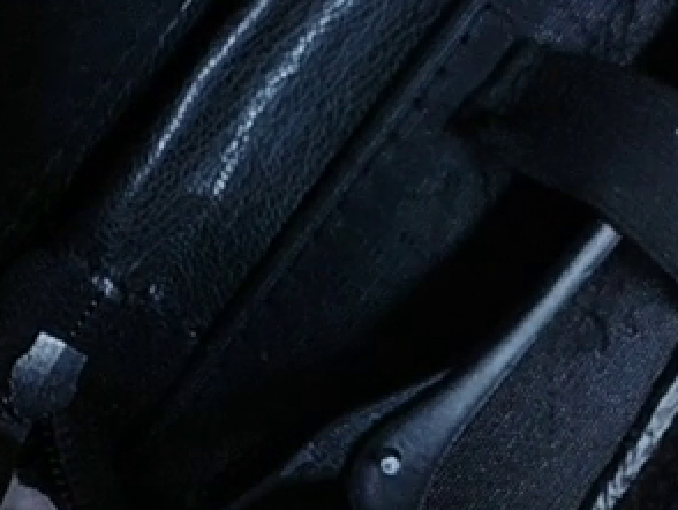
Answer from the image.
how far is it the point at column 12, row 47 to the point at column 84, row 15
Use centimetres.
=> 0.9 centimetres.
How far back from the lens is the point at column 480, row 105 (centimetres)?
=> 10.1 centimetres.
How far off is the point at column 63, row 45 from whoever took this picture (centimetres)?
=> 9.0 centimetres.
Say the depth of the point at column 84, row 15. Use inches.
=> 3.5 inches.
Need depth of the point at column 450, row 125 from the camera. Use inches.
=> 4.0 inches.
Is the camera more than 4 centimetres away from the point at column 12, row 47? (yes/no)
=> Yes.
